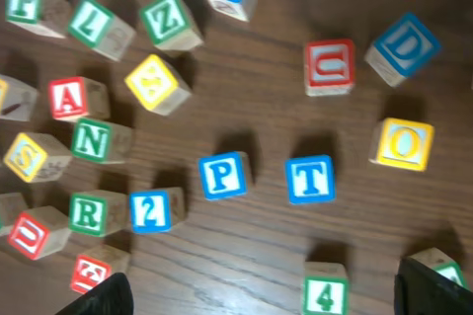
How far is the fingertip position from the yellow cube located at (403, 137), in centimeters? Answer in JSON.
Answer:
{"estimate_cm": 15.7}
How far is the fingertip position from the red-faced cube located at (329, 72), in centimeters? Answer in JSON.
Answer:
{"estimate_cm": 16.2}
